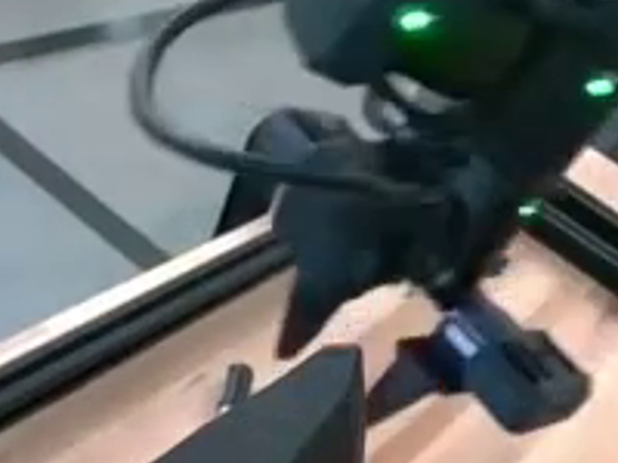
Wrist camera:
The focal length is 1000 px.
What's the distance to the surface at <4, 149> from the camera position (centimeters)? 216.6
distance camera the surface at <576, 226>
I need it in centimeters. 74.4
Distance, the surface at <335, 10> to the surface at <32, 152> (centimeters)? 193.2
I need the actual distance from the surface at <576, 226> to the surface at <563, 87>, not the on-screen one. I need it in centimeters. 40.6
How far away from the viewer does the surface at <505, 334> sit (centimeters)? 38.8
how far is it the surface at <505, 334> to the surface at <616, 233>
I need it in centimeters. 40.5
